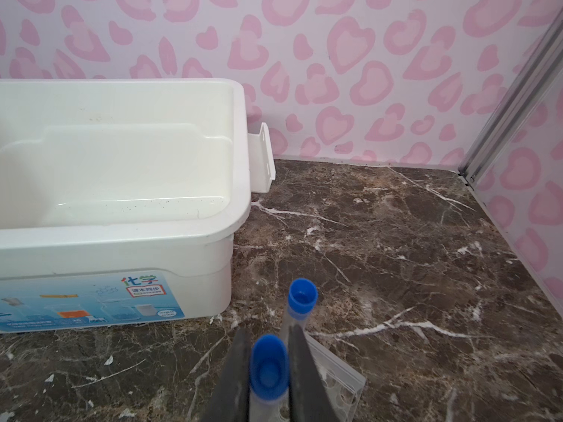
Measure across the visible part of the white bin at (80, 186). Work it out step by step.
Actual size ≈ 25.7 cm
Edge pixels: (91, 80), (92, 325)
Apparent size = √((92 - 91)² + (325 - 80)²) = 245 px
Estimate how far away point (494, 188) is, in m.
0.483
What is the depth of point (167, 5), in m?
0.385
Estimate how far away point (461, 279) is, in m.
0.330
